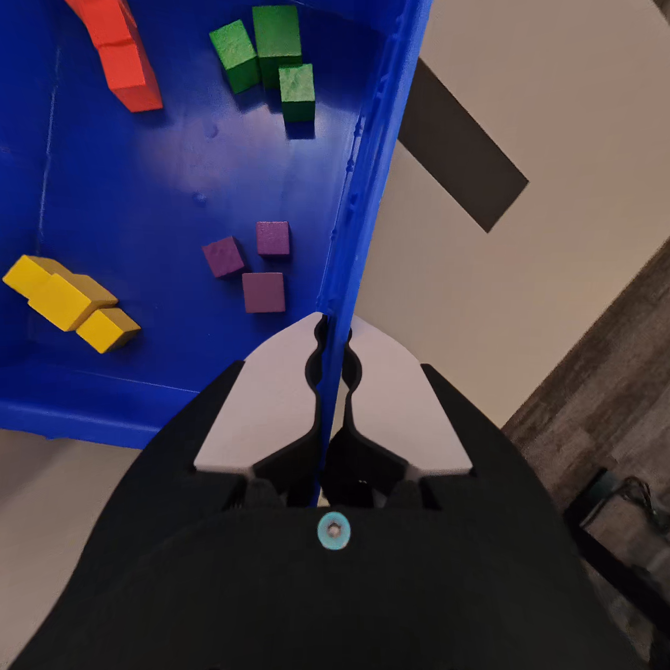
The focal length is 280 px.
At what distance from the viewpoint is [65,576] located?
214 mm

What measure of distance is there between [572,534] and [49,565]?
152.4 cm

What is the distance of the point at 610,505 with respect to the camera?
45.63 inches

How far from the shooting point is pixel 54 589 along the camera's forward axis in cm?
21.5

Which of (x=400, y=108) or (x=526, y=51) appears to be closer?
(x=400, y=108)

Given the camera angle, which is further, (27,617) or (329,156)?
(27,617)

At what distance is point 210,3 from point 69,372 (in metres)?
0.251

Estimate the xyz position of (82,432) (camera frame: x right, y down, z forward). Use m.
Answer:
(-0.139, 0.054, 0.155)

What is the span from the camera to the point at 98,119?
0.574ft

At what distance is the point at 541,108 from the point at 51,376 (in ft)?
1.253

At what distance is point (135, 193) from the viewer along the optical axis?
183mm

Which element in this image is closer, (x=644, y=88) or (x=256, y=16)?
(x=256, y=16)

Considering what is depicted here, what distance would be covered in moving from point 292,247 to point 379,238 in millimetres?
63

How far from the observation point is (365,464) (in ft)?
0.234

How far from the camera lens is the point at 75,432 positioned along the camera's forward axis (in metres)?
0.155

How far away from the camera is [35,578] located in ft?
0.697

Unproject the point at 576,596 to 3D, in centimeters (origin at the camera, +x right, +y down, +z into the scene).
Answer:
(3.9, 4.2, 4.5)
